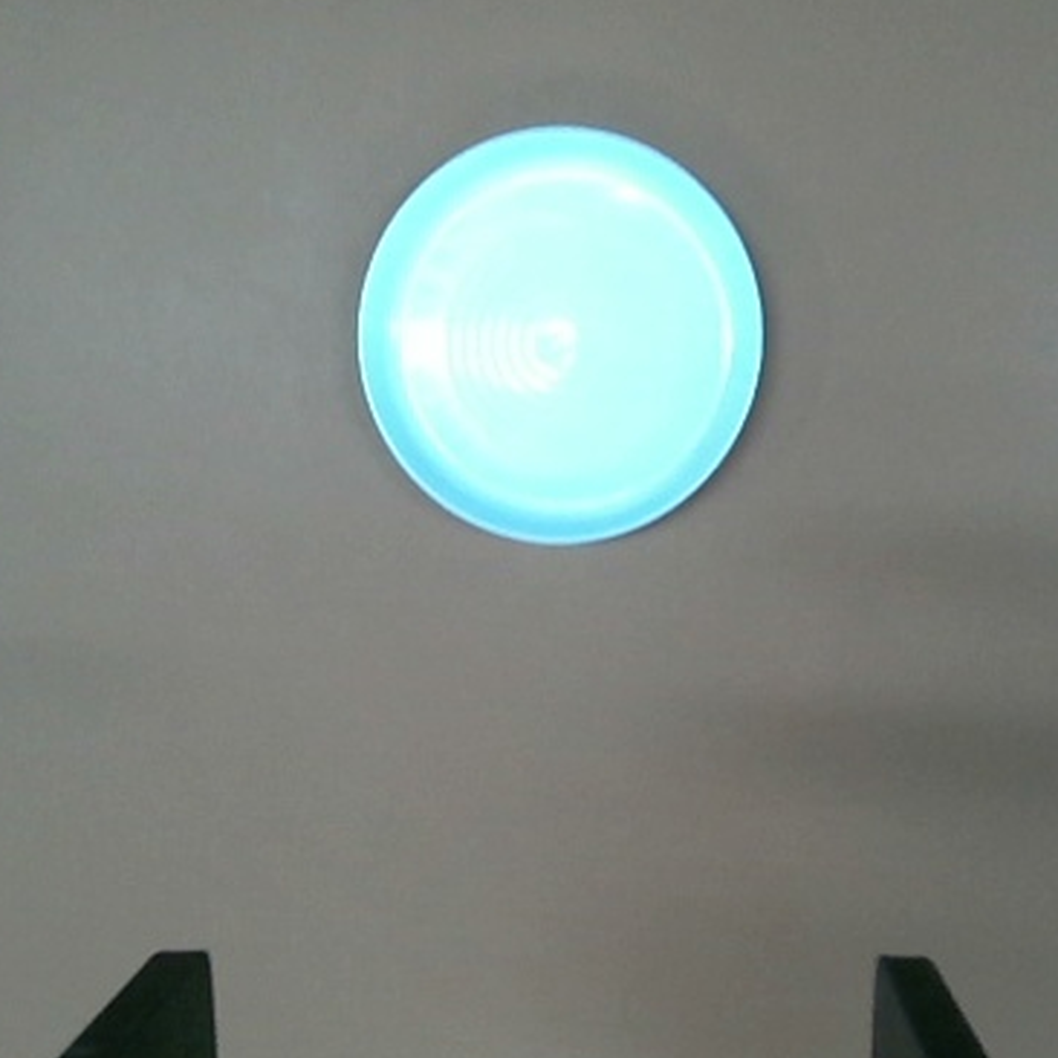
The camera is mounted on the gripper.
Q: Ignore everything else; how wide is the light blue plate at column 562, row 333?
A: For the light blue plate at column 562, row 333, the width is 0.187m.
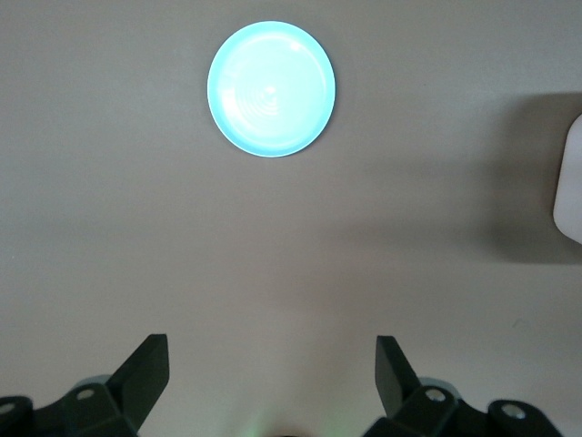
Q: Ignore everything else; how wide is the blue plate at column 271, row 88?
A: For the blue plate at column 271, row 88, the width is 0.188m.
